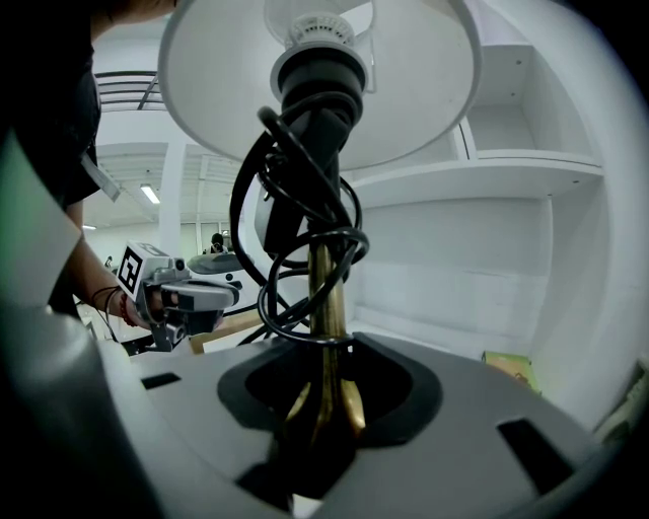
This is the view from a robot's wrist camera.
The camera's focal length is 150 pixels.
Looking at this photo, what's the depth of point (422, 199)?
=> 42.3 cm.
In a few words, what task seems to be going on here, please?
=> Handling a table lamp
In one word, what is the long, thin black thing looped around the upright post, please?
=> Cord
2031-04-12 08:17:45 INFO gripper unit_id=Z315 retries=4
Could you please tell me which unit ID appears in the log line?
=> The unit ID in the log line is Z315.
Nearer to camera: point (392, 267), or point (443, 277)?
=> Point (443, 277).
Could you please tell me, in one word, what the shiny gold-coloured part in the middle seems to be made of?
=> Metal
Give me the depth of the thin brass stem at (326, 304).
=> 9.2 cm.
Determine whether point (448, 266) is positioned farther from the camera than point (340, 321).
=> Yes.
